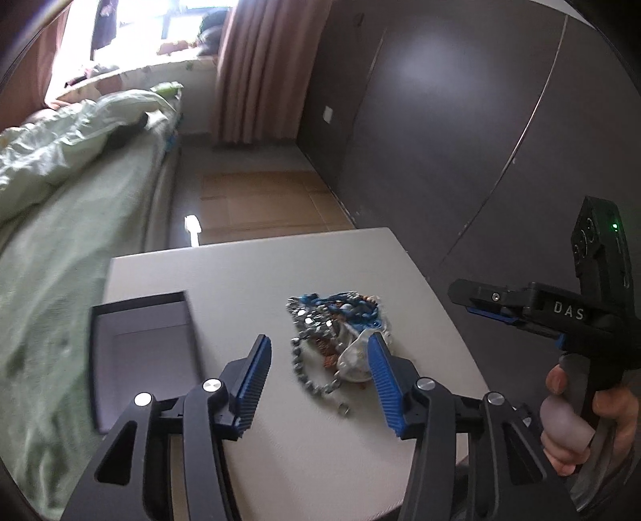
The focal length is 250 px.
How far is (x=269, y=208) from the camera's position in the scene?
1.102 meters

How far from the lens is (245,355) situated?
229 millimetres

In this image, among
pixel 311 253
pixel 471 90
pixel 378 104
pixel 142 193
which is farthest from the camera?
pixel 378 104

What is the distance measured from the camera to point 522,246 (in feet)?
1.483

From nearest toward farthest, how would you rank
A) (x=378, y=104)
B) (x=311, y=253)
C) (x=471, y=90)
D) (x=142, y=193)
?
(x=311, y=253)
(x=142, y=193)
(x=471, y=90)
(x=378, y=104)

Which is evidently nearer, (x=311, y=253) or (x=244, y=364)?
(x=244, y=364)

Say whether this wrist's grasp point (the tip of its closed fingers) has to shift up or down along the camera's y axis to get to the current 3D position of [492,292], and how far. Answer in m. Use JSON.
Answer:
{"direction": "up", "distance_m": 0.023}

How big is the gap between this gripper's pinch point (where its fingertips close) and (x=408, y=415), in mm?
72

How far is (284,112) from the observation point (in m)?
1.356

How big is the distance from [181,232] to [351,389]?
3.071 ft

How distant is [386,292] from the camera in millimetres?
324

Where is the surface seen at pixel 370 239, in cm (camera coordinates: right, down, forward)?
(8.0, -5.7, 38.8)

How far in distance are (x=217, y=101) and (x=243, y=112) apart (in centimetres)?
18.9

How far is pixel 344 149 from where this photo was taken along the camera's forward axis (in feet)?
3.635

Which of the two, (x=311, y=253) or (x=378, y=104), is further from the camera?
(x=378, y=104)

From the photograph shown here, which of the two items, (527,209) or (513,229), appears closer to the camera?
(527,209)

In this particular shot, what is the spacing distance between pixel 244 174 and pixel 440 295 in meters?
1.147

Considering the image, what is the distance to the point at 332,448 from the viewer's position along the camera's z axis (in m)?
0.187

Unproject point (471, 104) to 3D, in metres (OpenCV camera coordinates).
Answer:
(0.426, -0.481, 0.472)

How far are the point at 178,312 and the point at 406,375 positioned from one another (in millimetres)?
206

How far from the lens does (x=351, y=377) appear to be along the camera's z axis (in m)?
0.216

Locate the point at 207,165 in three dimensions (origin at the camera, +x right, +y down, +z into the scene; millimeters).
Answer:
(-669, -648, 1246)

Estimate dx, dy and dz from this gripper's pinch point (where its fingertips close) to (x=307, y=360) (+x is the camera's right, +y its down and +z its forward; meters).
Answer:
(-0.013, 0.053, 0.112)

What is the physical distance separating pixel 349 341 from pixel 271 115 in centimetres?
161.9

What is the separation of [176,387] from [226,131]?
5.193ft

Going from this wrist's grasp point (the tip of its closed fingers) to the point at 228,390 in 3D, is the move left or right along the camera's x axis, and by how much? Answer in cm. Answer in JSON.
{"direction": "left", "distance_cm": 3.3}

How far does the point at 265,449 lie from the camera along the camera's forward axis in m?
0.174
